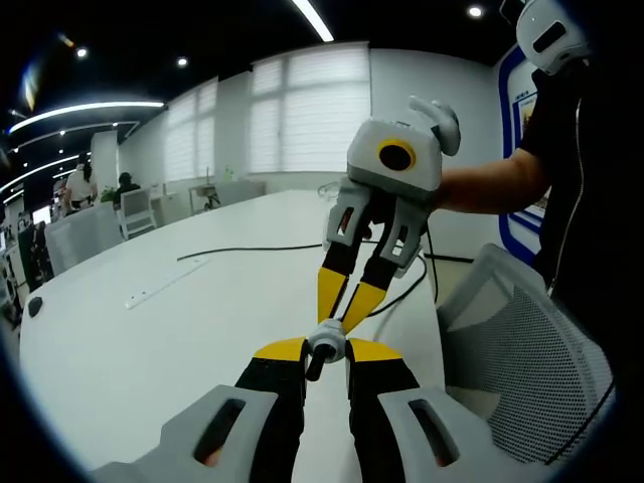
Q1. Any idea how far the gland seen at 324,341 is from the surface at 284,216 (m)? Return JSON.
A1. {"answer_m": 0.991}

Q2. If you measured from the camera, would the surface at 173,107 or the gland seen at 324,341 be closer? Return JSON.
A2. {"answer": "gland seen at 324,341"}

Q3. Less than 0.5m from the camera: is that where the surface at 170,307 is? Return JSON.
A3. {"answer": true}

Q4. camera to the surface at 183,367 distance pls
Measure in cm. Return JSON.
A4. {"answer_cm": 21.5}

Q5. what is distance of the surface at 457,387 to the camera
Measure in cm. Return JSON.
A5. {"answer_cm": 19.9}

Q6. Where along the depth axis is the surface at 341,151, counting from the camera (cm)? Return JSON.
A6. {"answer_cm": 235.9}

